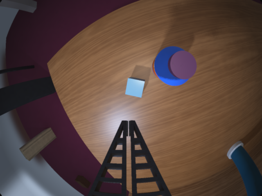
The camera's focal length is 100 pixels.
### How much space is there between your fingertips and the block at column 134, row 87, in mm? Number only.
107

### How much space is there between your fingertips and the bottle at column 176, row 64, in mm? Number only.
76

